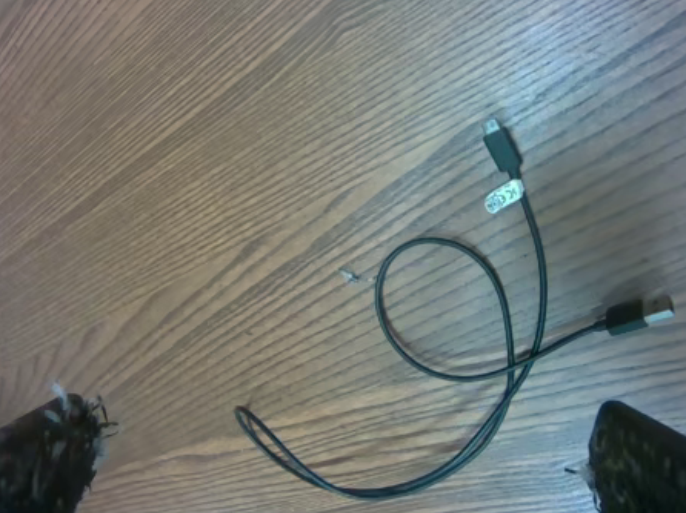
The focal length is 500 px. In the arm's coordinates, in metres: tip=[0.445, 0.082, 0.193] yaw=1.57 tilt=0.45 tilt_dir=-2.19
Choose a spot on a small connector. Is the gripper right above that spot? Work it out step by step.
Small connector: pixel (637, 314)
Going straight down, the gripper lands at: (483, 246)
Error right in the image ~ 0.077 m
Error up in the image ~ -0.027 m
Image right, in the arm's axes = (cos(yaw), sin(yaw)) = (cos(1.57), sin(1.57)) = (0.001, 1.000)
Image up, in the arm's axes = (-sin(yaw), cos(yaw)) = (-1.000, 0.001)
Move = error right * image right + error up * image up = 0.077 * (0.001, 1.000) + (-0.027) * (-1.000, 0.001) = (0.027, 0.077) m
Target = tip + move = (0.445, 0.082) + (0.027, 0.077) = (0.472, 0.159) m
Distance to move = sqrt(0.027**2 + 0.077**2) = 0.082 m
Lined up (within 0.02 m)? 0.082 >= 0.02, so no
